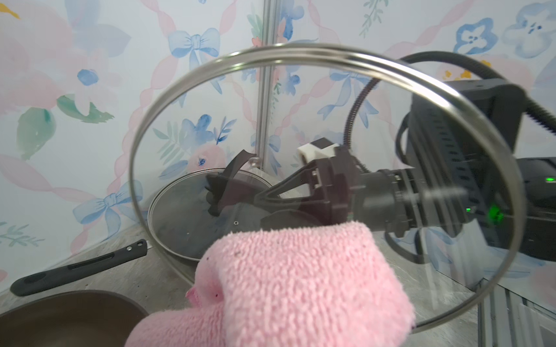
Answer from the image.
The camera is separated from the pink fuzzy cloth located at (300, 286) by 58mm.
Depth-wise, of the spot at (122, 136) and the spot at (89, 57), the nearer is the spot at (89, 57).
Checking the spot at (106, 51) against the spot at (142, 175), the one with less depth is the spot at (106, 51).
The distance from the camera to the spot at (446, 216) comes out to 188mm.
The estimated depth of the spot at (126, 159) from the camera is 506mm.
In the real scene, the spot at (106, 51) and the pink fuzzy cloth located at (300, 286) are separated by 546mm, point to point.
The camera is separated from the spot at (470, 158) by 173mm.
